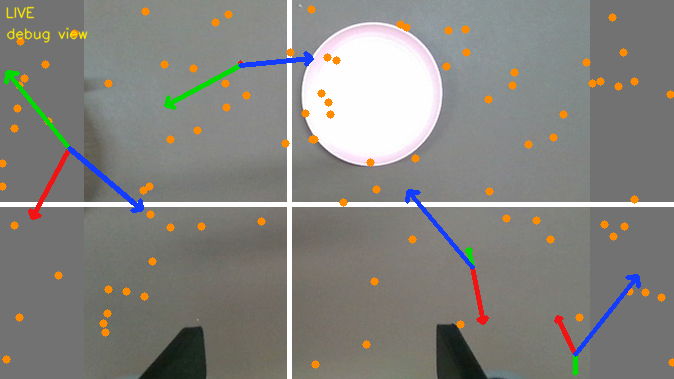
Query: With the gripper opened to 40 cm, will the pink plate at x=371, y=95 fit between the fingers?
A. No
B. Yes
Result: B.
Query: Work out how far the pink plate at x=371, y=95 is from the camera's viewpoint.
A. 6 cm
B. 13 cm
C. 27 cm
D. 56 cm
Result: D.
